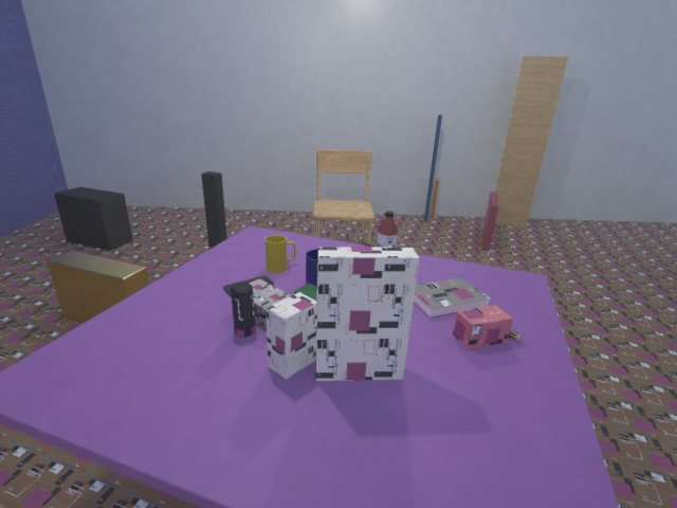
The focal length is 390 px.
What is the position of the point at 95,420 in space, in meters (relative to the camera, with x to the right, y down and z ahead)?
(-0.459, 0.315, 0.735)

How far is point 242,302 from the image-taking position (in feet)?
3.093

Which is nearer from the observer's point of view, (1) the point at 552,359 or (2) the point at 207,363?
(2) the point at 207,363

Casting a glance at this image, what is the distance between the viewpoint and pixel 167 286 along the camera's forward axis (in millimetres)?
1211

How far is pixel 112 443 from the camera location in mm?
690

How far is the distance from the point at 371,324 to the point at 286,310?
0.596 feet

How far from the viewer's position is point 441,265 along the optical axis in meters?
1.433

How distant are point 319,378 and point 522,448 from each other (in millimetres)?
411

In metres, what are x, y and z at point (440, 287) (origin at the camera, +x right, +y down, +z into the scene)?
(0.319, 0.104, 1.215)

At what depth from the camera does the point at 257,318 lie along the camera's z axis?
102.8 cm

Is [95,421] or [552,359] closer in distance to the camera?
[95,421]

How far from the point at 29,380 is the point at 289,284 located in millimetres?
679

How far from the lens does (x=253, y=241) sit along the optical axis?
156.6 centimetres

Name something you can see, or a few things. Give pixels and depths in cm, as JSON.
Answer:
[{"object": "box", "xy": [364, 311], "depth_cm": 78.9}, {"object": "bottle", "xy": [387, 232], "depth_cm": 136.7}]

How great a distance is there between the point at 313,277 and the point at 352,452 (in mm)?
587

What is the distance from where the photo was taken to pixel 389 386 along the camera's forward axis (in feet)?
2.780

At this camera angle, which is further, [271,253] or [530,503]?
[271,253]

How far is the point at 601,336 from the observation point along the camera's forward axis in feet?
7.587
